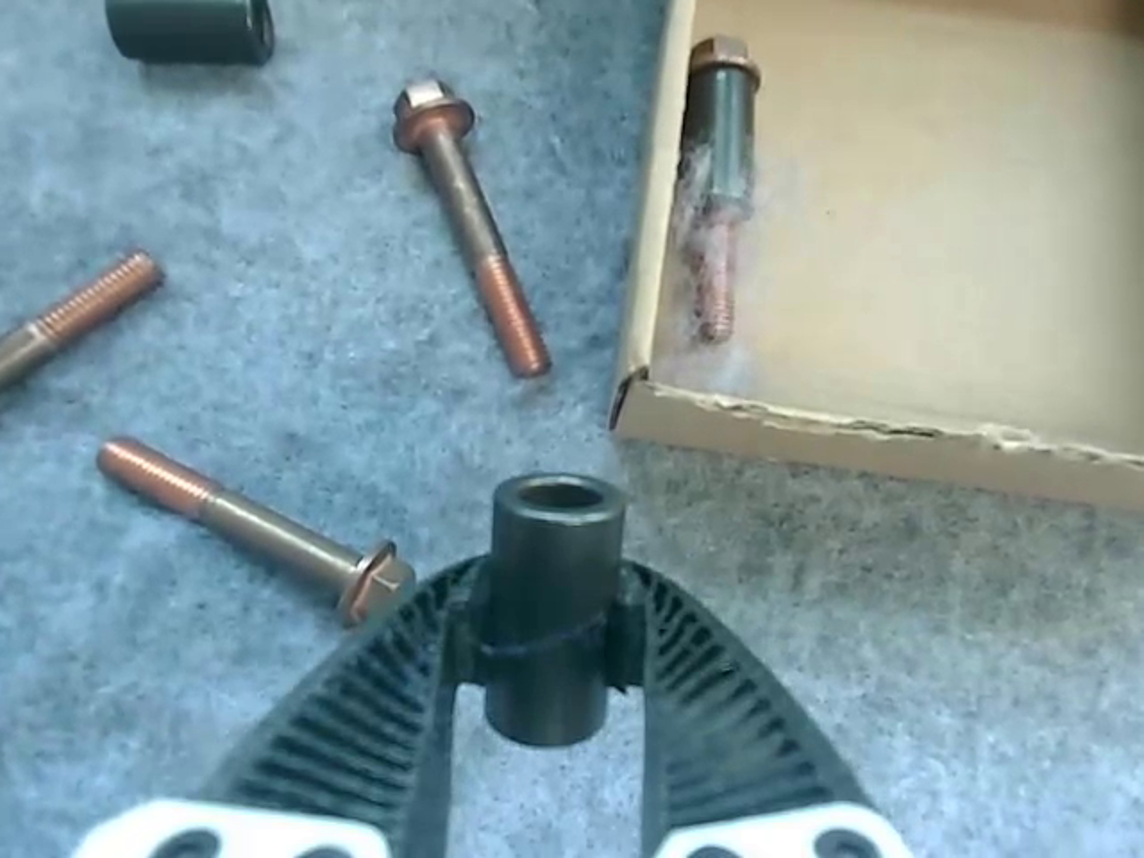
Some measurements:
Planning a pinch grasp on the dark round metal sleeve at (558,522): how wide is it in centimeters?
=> 1.7 cm.
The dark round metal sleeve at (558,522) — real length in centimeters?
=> 3.9 cm.
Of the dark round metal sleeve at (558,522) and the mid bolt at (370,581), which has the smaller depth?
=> The dark round metal sleeve.
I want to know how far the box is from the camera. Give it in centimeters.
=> 20.3 cm.
